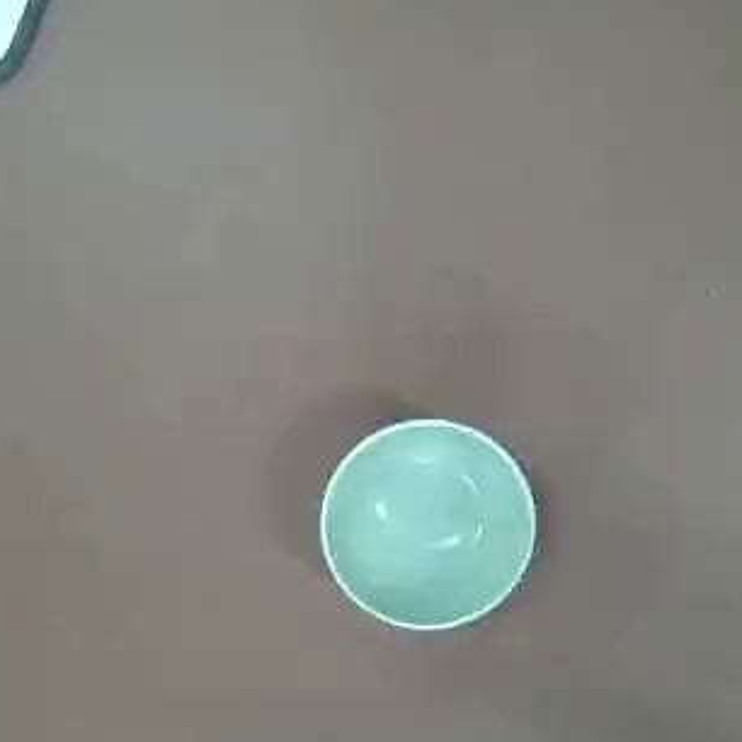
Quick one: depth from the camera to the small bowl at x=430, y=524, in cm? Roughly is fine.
The small bowl at x=430, y=524 sits about 57 cm away.

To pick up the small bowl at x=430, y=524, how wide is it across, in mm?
I'd put it at 124 mm.

